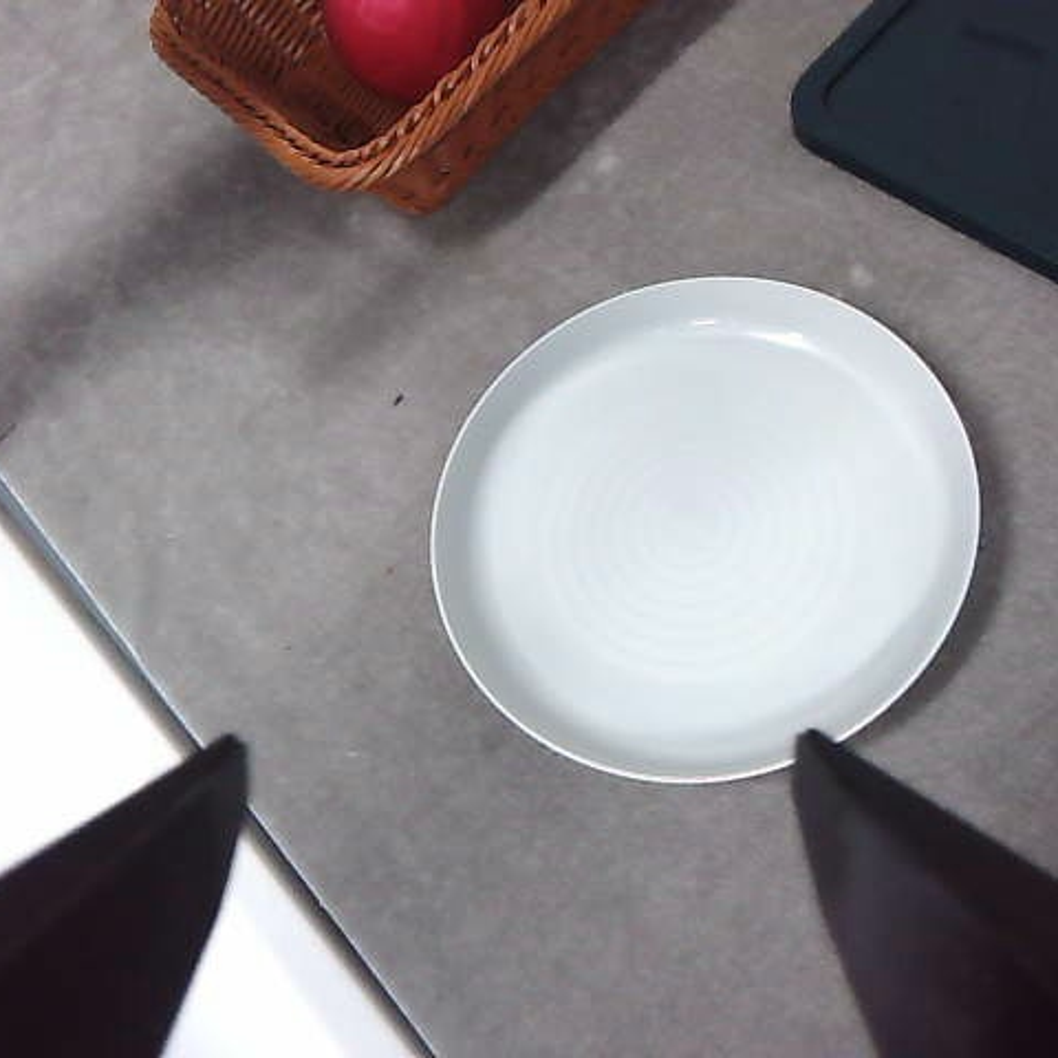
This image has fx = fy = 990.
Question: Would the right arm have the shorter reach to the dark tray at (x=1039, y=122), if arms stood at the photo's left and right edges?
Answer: yes

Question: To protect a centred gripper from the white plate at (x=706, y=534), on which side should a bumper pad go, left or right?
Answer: right

